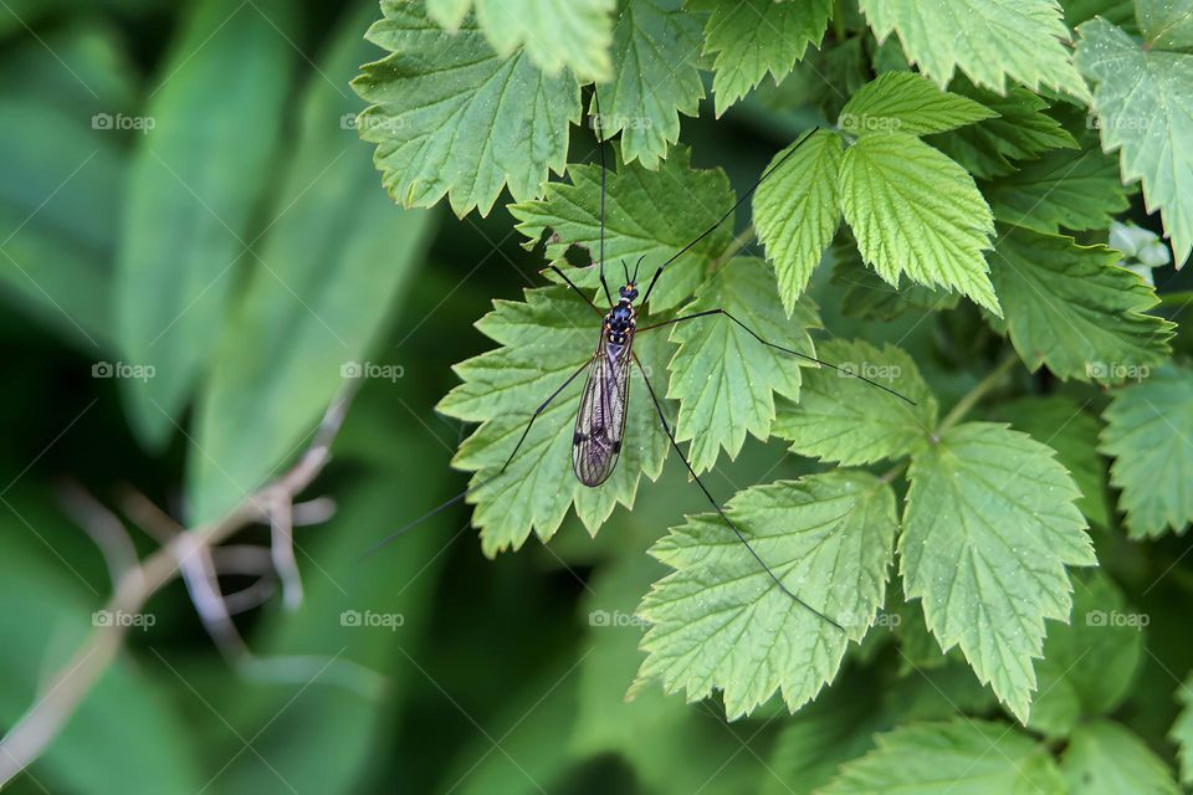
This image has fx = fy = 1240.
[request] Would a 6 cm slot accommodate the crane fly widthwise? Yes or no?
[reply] Yes.
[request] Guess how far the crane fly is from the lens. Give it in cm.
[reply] 11.5
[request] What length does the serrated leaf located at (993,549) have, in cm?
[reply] 2.6
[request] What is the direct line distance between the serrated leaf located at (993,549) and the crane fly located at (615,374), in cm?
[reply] 3.7
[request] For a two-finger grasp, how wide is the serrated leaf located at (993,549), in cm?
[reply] 1.6
